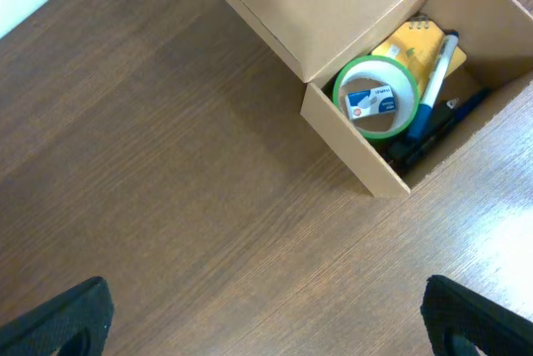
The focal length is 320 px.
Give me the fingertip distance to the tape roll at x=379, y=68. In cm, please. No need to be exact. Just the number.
32
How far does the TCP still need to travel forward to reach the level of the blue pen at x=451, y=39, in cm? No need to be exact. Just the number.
32
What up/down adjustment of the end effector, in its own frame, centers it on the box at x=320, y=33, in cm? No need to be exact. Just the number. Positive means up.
6
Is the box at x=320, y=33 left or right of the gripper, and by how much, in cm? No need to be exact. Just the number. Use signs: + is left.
-4
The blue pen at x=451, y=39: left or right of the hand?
right
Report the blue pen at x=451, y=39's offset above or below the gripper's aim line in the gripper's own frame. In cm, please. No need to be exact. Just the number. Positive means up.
6
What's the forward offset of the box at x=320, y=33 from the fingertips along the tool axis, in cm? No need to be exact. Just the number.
25
